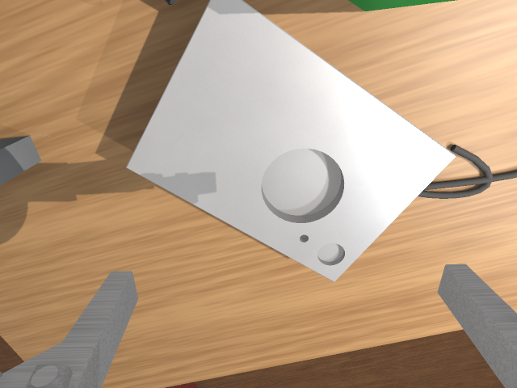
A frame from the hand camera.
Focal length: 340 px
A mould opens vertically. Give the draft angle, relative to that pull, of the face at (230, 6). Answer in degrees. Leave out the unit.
90
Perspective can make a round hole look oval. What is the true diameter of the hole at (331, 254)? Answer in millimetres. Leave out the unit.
17
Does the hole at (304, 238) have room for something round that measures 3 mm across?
Yes.
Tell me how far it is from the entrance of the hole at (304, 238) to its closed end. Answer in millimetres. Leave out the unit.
5
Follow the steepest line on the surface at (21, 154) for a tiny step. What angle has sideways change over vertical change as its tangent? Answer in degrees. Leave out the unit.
0
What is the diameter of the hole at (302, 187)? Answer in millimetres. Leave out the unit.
48
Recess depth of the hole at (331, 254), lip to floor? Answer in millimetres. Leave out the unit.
4
